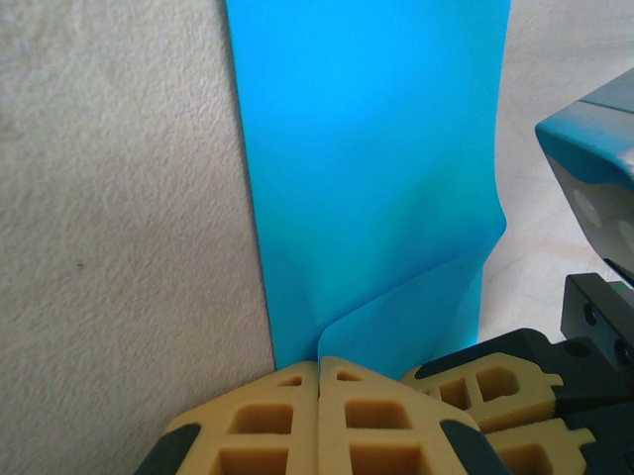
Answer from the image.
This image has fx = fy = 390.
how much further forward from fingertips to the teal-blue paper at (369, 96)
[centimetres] Approximately 2.2 centimetres.
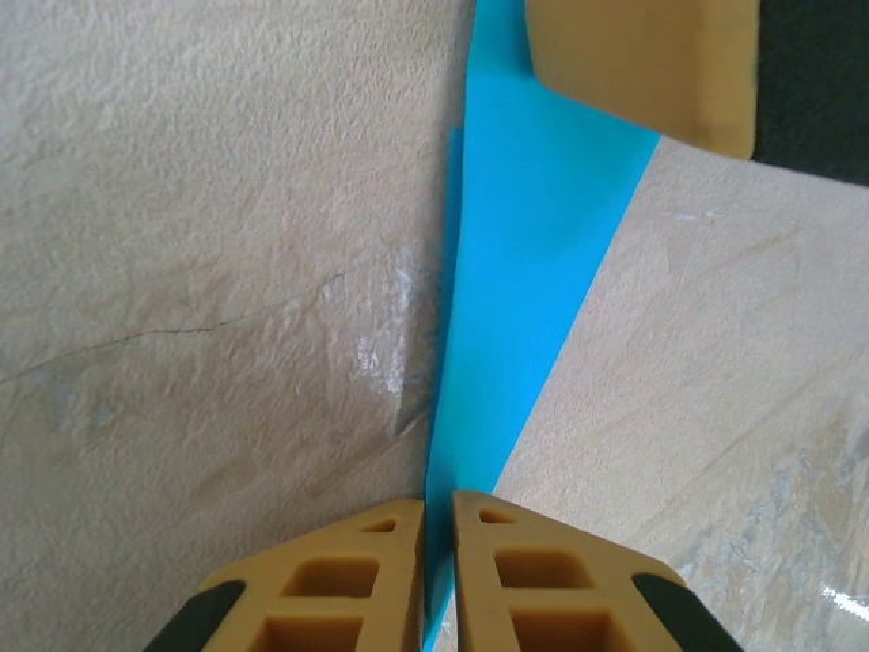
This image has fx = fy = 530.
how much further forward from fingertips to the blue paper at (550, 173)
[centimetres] Approximately 2.6 centimetres.
